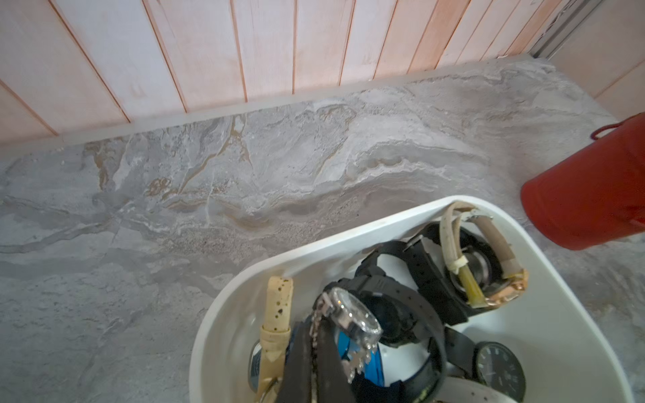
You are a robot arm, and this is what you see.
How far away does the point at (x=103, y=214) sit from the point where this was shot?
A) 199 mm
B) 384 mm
A
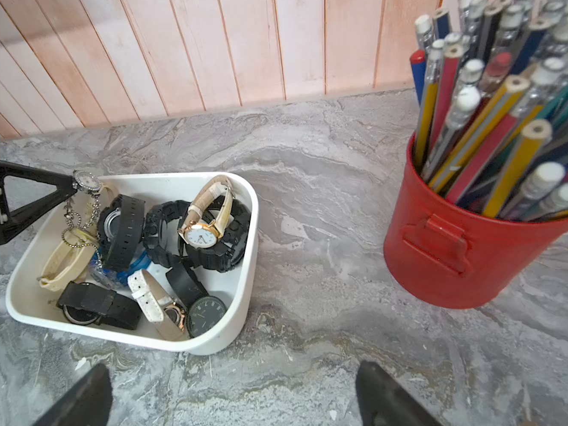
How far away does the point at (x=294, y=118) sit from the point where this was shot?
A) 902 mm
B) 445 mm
B
